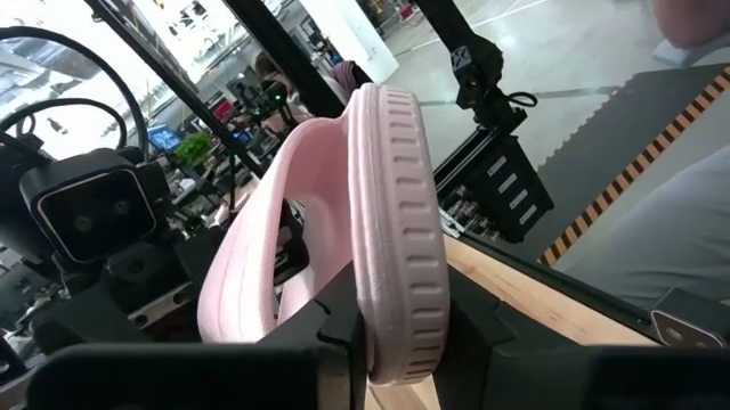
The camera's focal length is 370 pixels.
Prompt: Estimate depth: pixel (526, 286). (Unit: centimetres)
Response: ~41.9 centimetres

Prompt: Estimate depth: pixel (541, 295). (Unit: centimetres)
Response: ~39.8 centimetres

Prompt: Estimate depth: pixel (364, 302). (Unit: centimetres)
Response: ~7.3 centimetres

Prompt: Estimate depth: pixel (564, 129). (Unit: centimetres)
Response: ~213.2 centimetres

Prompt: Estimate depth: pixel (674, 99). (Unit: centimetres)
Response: ~176.6 centimetres

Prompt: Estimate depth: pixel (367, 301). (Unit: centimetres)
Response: ~7.3 centimetres

